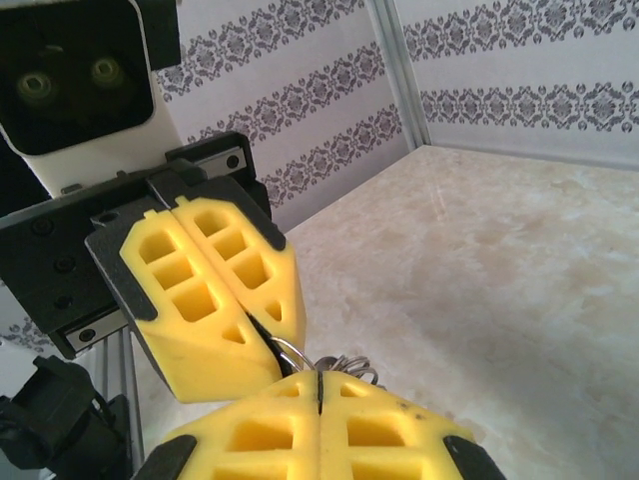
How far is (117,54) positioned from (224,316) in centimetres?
7.9

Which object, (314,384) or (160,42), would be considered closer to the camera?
(314,384)

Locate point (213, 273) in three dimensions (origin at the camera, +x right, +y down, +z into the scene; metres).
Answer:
(-0.031, 0.008, 0.114)

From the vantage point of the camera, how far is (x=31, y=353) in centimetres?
39.7

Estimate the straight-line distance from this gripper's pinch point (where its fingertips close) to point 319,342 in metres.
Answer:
0.406

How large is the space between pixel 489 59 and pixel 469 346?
1.668 ft

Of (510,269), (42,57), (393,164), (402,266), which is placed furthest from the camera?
(393,164)

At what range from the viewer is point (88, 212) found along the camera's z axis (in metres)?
0.131

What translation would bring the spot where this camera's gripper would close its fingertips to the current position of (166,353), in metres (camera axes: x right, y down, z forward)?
(-0.042, -0.006, 0.012)

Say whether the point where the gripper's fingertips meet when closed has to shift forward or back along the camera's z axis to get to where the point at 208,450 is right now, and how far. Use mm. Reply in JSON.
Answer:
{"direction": "back", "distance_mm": 33}

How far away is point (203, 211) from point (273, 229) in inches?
0.93

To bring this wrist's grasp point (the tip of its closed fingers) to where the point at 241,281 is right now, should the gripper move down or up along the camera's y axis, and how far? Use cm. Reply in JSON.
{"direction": "up", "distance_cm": 2.4}

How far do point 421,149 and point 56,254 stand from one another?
82.1 centimetres

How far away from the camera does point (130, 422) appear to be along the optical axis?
0.504 m

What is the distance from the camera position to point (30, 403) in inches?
14.68

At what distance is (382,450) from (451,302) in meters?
0.426

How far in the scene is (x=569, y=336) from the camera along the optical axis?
0.366m

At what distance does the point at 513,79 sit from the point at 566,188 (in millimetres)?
217

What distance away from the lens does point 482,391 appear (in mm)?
355

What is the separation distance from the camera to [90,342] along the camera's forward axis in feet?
0.523

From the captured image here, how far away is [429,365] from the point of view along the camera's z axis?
400mm

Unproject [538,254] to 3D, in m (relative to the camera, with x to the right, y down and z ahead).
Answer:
(0.262, 0.012, 0.467)

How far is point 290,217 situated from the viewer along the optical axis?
0.827 meters

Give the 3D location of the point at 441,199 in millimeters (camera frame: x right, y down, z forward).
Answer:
(204, -74, 655)

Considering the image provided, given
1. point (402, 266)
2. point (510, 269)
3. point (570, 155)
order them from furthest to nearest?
point (570, 155) → point (402, 266) → point (510, 269)

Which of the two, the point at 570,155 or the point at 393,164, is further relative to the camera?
the point at 393,164

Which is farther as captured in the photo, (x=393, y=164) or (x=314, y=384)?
(x=393, y=164)
